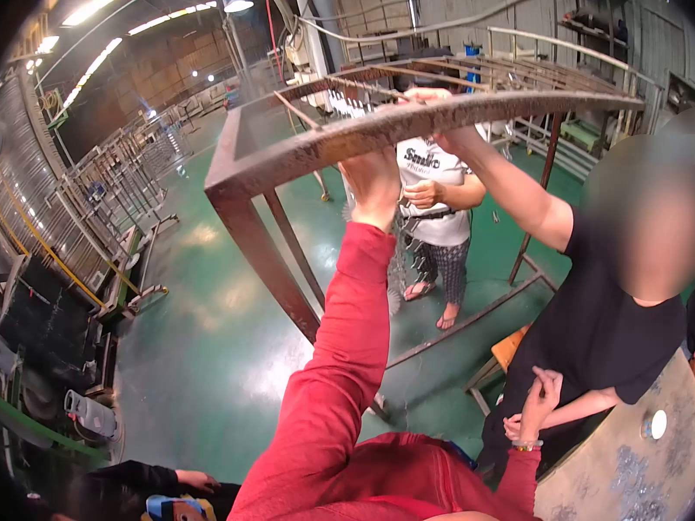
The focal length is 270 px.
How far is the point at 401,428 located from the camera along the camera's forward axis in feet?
3.974

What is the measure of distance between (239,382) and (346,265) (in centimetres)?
167.4

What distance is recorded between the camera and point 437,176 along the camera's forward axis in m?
0.843

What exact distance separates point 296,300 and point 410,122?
240mm

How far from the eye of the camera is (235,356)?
1.692m

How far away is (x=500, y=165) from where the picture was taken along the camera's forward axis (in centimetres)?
32.0

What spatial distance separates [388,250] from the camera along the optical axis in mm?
305

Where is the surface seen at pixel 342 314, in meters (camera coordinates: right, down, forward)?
(-0.006, 0.065, 0.320)

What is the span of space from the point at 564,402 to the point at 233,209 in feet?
2.636

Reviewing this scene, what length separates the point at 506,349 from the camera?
0.795 metres

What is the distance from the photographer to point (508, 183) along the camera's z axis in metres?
0.339

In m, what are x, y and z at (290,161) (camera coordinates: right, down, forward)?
(-0.048, -0.083, 0.208)

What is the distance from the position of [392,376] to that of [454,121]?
1.454m

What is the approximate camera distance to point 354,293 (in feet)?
1.030

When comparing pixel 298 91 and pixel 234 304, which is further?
pixel 234 304

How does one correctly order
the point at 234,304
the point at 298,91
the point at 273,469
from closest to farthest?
the point at 273,469, the point at 298,91, the point at 234,304

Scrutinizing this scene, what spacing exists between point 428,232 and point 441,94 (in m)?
0.782

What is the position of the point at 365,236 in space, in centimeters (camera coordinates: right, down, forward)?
(2.1, -2.7, 29.9)

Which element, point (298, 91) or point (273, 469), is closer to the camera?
point (273, 469)

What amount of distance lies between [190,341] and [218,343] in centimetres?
28.5

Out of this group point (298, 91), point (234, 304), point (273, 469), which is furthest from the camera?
point (234, 304)

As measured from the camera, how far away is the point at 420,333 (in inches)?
60.57
